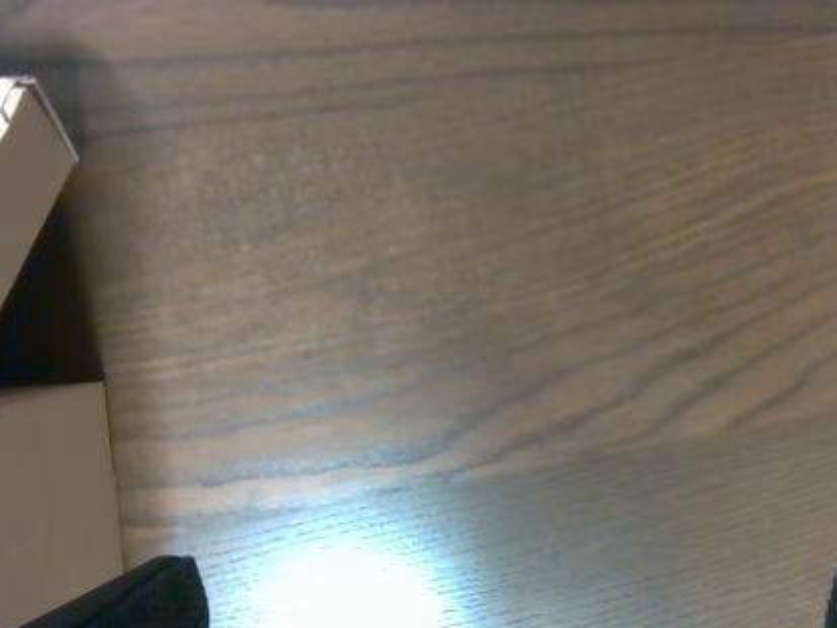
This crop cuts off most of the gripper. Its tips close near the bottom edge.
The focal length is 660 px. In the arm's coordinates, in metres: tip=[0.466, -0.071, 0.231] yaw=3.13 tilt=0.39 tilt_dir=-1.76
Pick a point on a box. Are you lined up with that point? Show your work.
Box: pixel (25, 556)
Going straight down, the gripper lands at: (481, 408)
Gap right in the image ~ -0.184 m
Gap up in the image ~ -0.052 m
Image right, in the arm's axes = (cos(yaw), sin(yaw)) = (cos(3.13), sin(3.13)) = (-1.000, 0.012)
Image up, in the arm's axes = (-sin(yaw), cos(yaw)) = (-0.012, -1.000)
Move = gap right * image right + gap up * image up = -0.184 * (-1.000, 0.012) + (-0.052) * (-0.012, -1.000) = (0.185, 0.050) m
Target = tip + move = (0.466, -0.071) + (0.185, 0.050) = (0.651, -0.021) m
Distance to move = sqrt(0.185**2 + 0.050**2) = 0.192 m
Lined up (within 0.02 m)? 0.192 >= 0.02, so no
